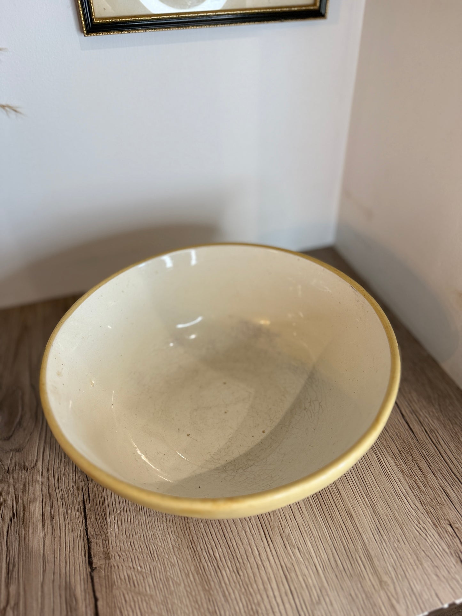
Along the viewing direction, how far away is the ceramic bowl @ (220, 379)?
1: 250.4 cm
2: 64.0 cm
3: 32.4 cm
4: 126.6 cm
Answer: 2
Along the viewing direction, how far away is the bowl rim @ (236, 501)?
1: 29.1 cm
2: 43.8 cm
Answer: 2
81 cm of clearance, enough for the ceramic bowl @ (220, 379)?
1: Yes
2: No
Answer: 1
